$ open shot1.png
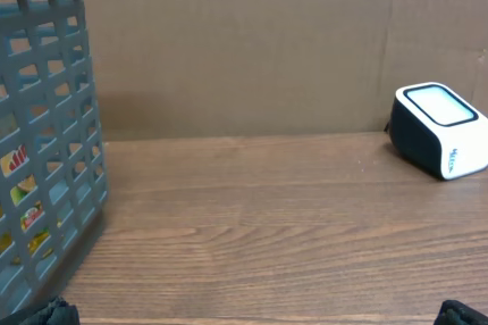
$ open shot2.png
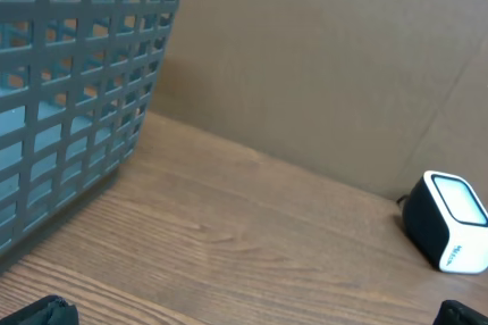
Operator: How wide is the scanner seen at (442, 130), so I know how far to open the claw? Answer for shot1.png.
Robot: 14.7 cm
